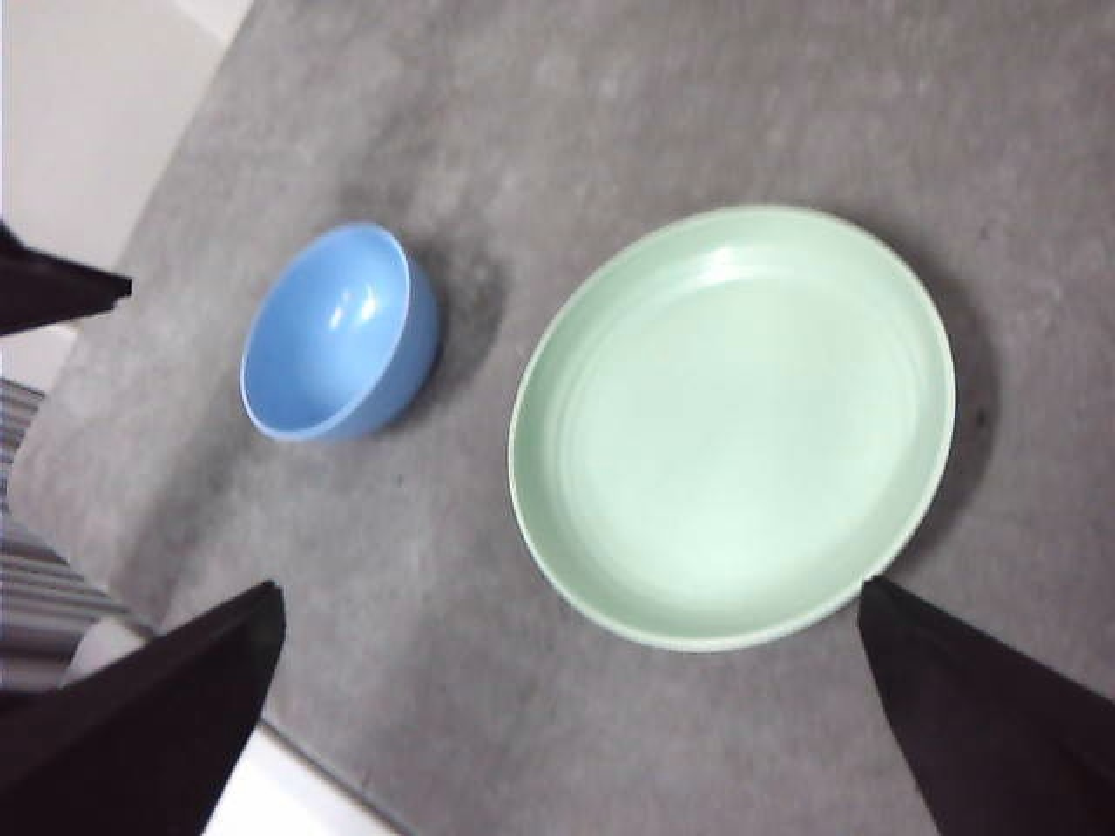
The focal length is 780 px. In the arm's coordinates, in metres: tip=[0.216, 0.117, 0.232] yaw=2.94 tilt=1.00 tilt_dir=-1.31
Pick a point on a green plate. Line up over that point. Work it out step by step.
Green plate: at (737, 399)
Going straight down, the gripper lands at: (907, 731)
Offset right in the picture ≈ -0.044 m
Offset up in the picture ≈ 0.140 m
Picture right, in the arm's axes = (cos(yaw), sin(yaw)) = (cos(2.94), sin(2.94)) = (-0.980, 0.200)
Picture up, in the arm's axes = (-sin(yaw), cos(yaw)) = (-0.200, -0.980)
Move = offset right × picture right + offset up × picture up = -0.044 × (-0.980, 0.200) + 0.140 × (-0.200, -0.980) = (0.015, -0.146) m
New position = tip + move = (0.216, 0.117) + (0.015, -0.146) = (0.231, -0.029) m
Distance to move = √(0.015² + (-0.146)²) = 0.147 m
Lined up before the move (within 0.02 m)? 0.147 ≥ 0.02, so no
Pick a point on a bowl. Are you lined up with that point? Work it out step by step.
Bowl: at (342, 338)
Going straight down, the gripper lands at: (907, 731)
Offset right in the picture ≈ -0.299 m
Offset up in the picture ≈ 0.250 m
Picture right, in the arm's axes = (cos(yaw), sin(yaw)) = (cos(2.94), sin(2.94)) = (-0.980, 0.200)
Picture up, in the arm's axes = (-sin(yaw), cos(yaw)) = (-0.200, -0.980)
Move = offset right × picture right + offset up × picture up = -0.299 × (-0.980, 0.200) + 0.250 × (-0.200, -0.980) = (0.243, -0.305) m
New position = tip + move = (0.216, 0.117) + (0.243, -0.305) = (0.459, -0.188) m
Distance to move = √(0.243² + (-0.305)²) = 0.390 m
Lined up (within 0.02 m)? 0.390 ≥ 0.02, so no
